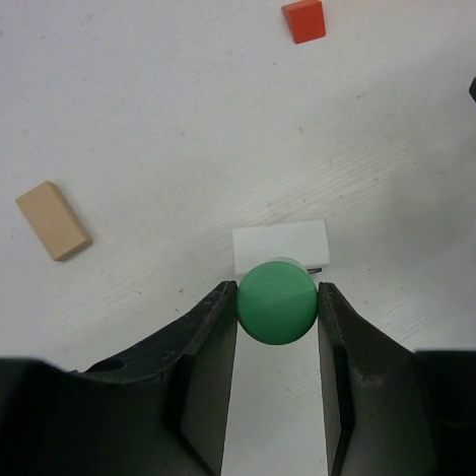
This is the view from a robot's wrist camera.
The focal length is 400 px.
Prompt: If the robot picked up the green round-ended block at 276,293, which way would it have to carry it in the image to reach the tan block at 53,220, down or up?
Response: Up

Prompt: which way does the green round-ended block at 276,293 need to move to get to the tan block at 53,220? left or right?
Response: Left

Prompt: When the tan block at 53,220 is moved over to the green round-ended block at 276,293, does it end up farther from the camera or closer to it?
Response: Closer

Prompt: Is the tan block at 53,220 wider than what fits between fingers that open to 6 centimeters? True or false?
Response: False

